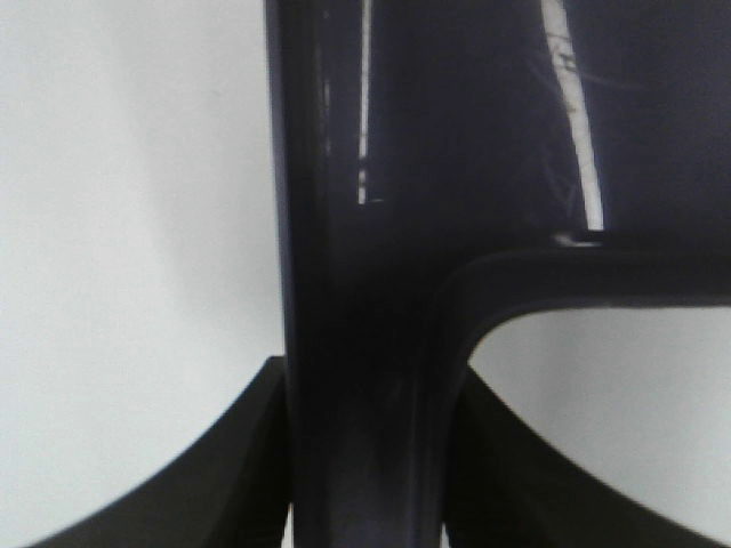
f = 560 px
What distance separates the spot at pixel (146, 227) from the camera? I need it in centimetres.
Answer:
17.2
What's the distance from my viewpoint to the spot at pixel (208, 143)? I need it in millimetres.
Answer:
162
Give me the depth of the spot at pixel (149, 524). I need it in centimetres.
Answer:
6.3
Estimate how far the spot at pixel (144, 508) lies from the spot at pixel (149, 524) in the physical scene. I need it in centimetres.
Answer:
0.4
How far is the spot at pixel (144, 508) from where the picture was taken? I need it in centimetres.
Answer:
6.7
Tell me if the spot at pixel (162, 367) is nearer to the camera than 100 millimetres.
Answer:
No.
